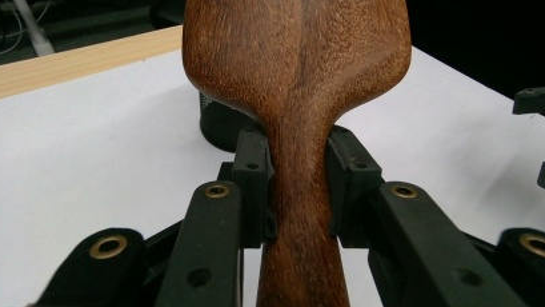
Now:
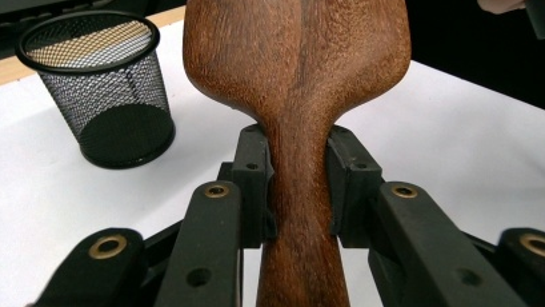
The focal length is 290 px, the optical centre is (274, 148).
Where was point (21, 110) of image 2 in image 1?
[149, 87]
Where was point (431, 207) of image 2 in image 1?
on the gripper
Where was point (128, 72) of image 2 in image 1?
hidden
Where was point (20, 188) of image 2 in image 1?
[158, 156]
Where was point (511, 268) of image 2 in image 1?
on the gripper
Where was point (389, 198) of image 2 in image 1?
on the gripper
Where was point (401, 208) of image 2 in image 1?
on the gripper
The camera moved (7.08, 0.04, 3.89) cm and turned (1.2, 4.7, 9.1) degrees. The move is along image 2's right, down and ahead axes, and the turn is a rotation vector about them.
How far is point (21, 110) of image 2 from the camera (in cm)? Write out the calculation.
Same point in image 1: (149, 87)
Lens distortion: small
Without the rotation = (149, 87) rotated by (-1.2, -4.7, -9.1) degrees = (112, 114)
Disparity in x = 112 - 21 = 91 px
Pixels from centre = 112 - 274 = -162 px
Depth = (focal length * move right - pixels from centre * move ahead) / disparity = (290 * 7.08 - (-162) * 3.89) / 91 = (2053.2 - (-630.18)) / 91 = 2683.38 / 91 = 29.5 cm
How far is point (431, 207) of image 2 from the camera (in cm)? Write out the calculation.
Same point in image 1: it moves with the camera, so can't triangulate
Estimated depth ~ 6.6 cm
